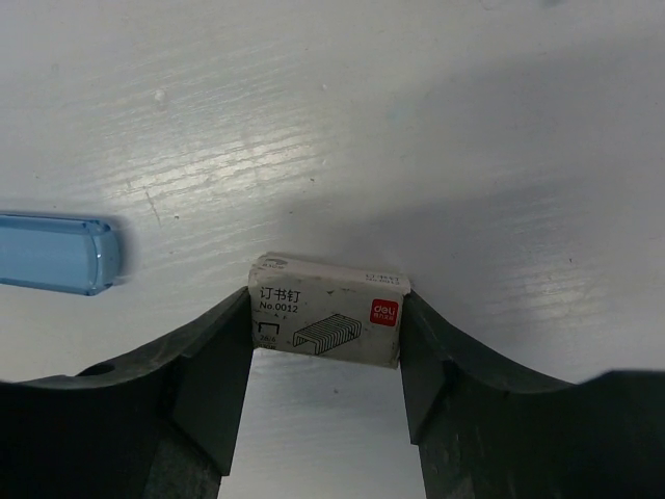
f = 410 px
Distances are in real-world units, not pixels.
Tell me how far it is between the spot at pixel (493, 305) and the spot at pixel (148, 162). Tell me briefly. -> About 13.4 cm apart.
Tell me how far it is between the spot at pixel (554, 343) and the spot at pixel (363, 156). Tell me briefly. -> About 9.8 cm apart.
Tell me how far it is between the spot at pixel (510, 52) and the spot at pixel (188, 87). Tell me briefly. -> About 10.6 cm apart.
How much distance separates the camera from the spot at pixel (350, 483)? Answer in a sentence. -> It's roughly 16.8 cm from the lens.
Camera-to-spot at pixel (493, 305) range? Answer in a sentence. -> The spot at pixel (493, 305) sits about 14.8 cm away.
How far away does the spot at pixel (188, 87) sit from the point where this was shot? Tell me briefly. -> Roughly 13.7 cm from the viewpoint.
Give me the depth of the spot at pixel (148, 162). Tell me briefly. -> 14.3 cm or so.
